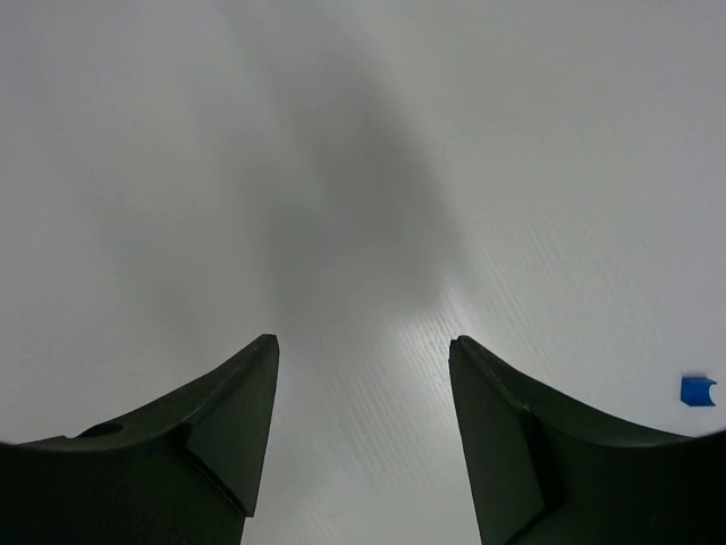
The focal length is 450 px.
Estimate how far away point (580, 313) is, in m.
0.280
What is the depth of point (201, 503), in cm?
7.8
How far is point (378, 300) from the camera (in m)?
0.284
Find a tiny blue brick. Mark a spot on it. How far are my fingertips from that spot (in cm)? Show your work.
Where the fingertips would meet: at (362, 343), depth ≈ 14.9 cm
Tiny blue brick: at (694, 386), depth ≈ 27.9 cm
Ahead = object depth - fingertip depth = 27.9 - 14.9 = 13.0 cm
Right of the fingertips ≈ 20.7 cm
Down from the fingertips ≈ 4.7 cm
Total distance = √(ahead² + right² + down²) = √(13.0² + 20.7² + 4.7²) = 24.9 cm
